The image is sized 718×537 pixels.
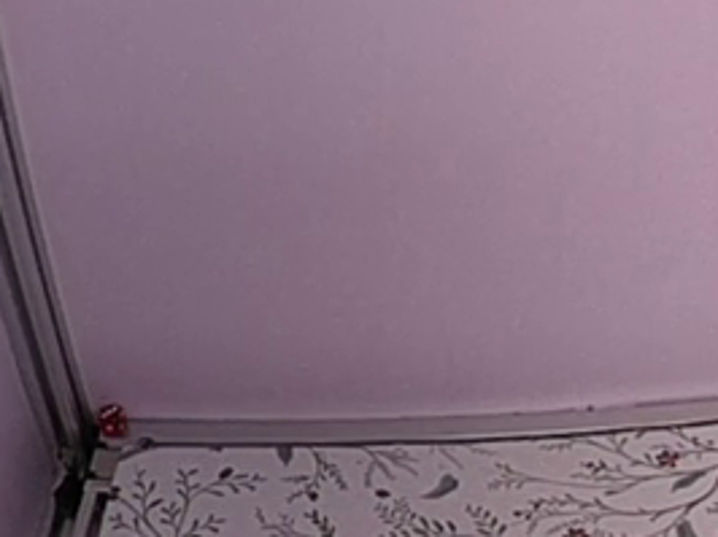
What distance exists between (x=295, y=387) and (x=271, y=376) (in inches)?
0.73

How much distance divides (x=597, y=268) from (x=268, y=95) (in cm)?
23.6

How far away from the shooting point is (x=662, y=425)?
0.610m

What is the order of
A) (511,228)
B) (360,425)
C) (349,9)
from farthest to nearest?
(360,425), (511,228), (349,9)

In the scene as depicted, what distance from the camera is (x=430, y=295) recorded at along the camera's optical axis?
58.7 cm

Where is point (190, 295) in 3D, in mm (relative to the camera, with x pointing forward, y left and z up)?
(589, 109, -18)

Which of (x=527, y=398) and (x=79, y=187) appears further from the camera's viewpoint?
(x=527, y=398)

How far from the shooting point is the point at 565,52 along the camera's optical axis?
49.5 centimetres

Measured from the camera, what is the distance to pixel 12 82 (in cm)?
50.4

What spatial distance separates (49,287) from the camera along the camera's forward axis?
22.82 inches

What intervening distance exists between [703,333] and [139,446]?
1.302 feet

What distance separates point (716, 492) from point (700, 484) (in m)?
0.012

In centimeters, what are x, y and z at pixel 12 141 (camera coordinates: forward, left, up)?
(51.9, 20.7, 7.4)

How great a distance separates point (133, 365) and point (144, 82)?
213 millimetres

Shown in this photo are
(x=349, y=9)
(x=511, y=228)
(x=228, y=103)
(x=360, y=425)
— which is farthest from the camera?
(x=360, y=425)

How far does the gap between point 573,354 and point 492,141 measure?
0.174 metres

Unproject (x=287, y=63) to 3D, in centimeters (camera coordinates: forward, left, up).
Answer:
(50.0, 4.0, 11.3)

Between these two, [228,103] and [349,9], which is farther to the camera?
[228,103]

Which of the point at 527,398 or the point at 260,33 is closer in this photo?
the point at 260,33

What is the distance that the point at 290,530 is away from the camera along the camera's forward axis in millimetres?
554

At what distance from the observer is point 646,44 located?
49.1cm

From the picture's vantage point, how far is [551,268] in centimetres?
57.7

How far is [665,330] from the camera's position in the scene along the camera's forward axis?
1.985ft
